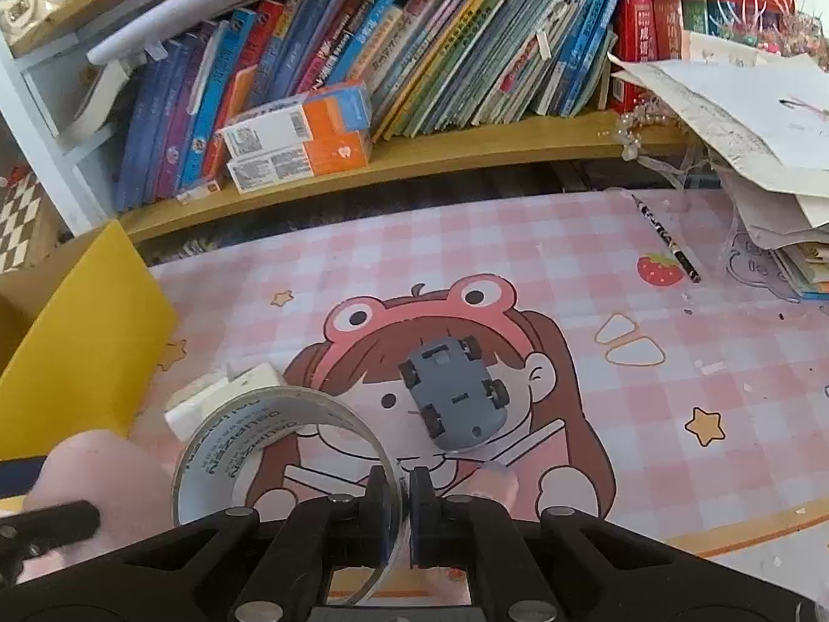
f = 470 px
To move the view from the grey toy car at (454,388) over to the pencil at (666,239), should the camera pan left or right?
Right
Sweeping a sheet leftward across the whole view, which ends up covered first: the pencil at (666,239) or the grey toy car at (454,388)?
The pencil
